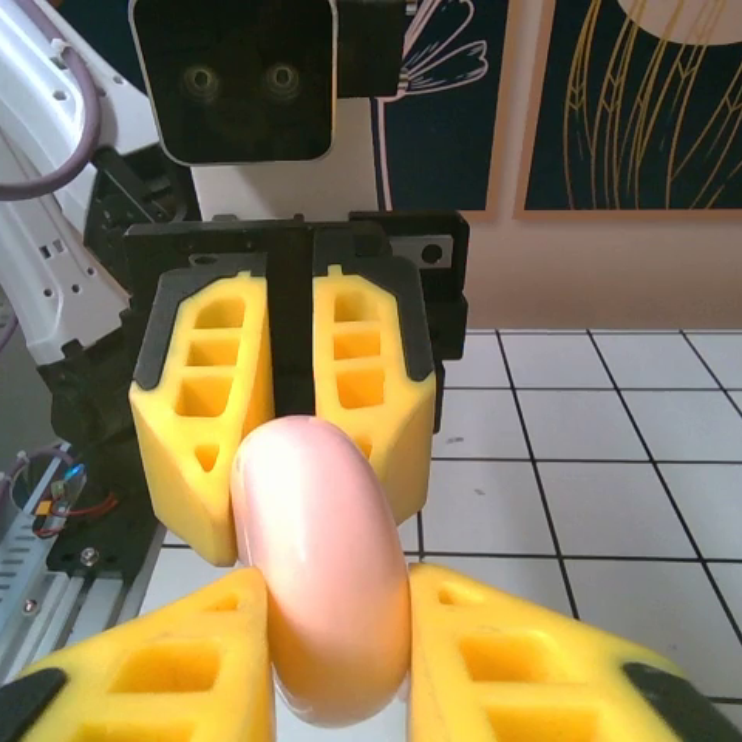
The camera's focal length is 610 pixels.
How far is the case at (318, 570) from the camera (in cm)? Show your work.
Physical size ≈ 1.9 cm
Endpoints: (268, 587), (399, 544)
Apparent size = √((399 - 268)² + (587 - 544)²) = 138 px
Distance = focal length · physical size / apparent size = 610 · 1.9 / 138 = 8.4 cm
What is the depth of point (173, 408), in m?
0.122
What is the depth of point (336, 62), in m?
0.131
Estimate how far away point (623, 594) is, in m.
0.417
